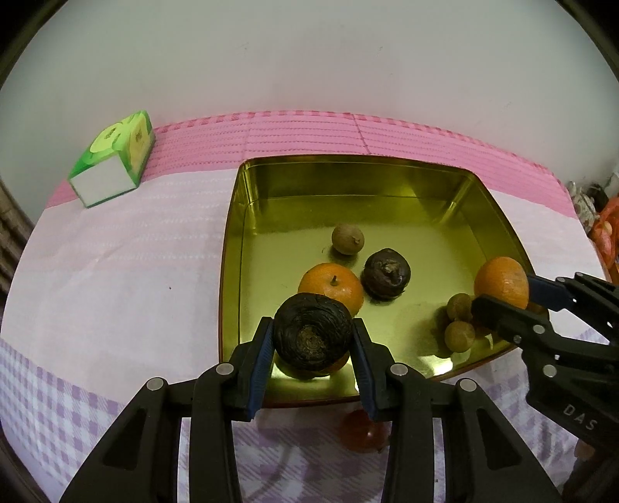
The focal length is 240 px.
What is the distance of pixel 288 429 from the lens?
0.121 metres

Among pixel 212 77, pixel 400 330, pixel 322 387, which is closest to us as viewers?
pixel 322 387

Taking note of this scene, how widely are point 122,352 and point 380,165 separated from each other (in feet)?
0.888

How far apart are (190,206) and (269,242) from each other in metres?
0.098

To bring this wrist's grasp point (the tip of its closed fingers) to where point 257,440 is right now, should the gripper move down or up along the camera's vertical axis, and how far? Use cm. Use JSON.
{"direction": "down", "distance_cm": 7.7}

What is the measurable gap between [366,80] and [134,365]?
0.453 metres

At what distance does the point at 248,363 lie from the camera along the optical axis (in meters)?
0.082

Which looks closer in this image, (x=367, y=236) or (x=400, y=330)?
(x=400, y=330)

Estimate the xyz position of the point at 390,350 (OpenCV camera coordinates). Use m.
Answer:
(0.057, 0.062, 0.152)

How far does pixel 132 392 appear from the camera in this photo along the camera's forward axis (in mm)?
119

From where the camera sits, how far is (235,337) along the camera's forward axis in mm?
135

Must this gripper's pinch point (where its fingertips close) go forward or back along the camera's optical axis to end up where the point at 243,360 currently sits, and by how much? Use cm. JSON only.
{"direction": "back", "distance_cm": 4.6}

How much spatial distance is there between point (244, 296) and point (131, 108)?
1.363ft

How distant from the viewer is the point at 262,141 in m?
0.279

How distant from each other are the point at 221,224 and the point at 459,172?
0.240 meters

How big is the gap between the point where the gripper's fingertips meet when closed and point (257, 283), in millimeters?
62

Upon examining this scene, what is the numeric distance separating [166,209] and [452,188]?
1.004ft

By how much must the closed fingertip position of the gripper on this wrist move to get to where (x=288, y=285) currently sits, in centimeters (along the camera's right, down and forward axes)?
(-1.5, -1.7, 4.5)

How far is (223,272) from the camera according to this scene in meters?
0.122

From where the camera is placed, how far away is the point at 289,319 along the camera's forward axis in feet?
0.349

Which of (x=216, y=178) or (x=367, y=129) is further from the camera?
(x=367, y=129)

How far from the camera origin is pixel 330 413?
5.05 inches

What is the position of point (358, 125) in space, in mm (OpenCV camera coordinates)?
(76, -207, 316)

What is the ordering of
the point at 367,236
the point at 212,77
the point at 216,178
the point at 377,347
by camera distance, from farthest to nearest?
the point at 212,77 → the point at 216,178 → the point at 367,236 → the point at 377,347

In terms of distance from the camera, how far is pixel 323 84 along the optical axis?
29.6 centimetres

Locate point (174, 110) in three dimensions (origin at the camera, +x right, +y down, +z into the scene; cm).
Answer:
(-23.0, -25.8, 29.7)

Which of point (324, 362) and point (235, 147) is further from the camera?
point (235, 147)
